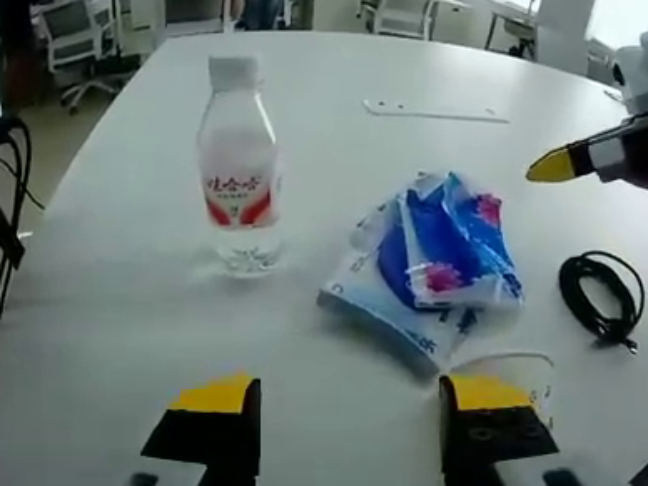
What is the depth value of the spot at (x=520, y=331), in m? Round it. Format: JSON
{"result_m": 0.26}

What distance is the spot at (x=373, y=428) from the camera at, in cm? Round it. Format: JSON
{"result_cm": 20}

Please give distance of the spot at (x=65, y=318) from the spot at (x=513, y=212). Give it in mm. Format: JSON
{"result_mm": 474}

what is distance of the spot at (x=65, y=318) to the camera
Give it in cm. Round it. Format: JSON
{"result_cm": 23}

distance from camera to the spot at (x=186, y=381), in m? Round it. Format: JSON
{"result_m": 0.22}

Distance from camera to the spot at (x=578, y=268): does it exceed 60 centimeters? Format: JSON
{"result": false}

